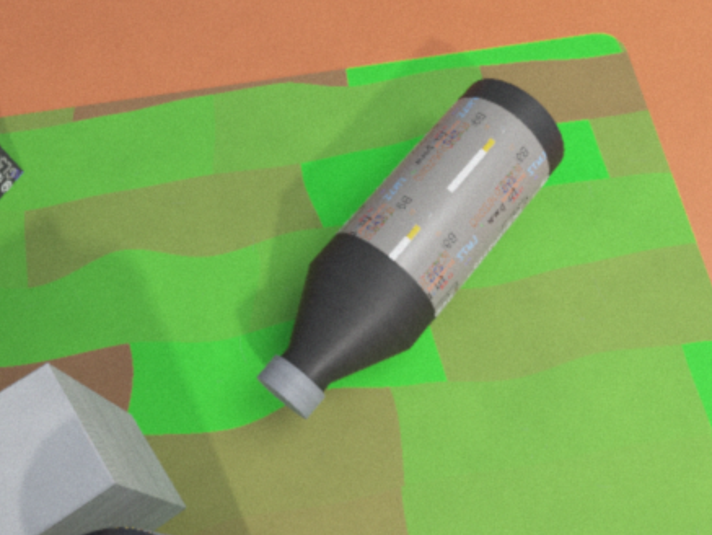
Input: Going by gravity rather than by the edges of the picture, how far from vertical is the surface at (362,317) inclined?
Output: 55°
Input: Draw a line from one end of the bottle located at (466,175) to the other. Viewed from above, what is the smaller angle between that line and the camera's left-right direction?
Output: 51°
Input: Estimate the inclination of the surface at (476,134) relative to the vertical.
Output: 85°
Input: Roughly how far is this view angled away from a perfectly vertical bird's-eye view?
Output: 24°
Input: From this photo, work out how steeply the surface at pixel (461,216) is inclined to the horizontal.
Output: 32°
